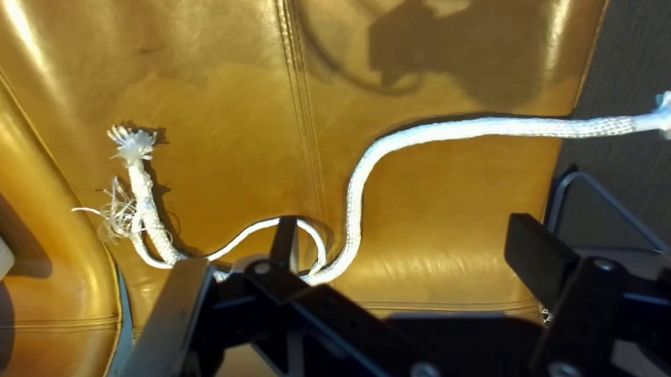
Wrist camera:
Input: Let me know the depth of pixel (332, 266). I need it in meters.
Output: Pixel (332, 266) sits about 0.386 meters away.
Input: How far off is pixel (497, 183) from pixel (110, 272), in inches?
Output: roughly 15.4 inches
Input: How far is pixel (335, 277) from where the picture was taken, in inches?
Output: Estimated at 15.6 inches.
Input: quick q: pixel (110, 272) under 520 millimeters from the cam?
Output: yes
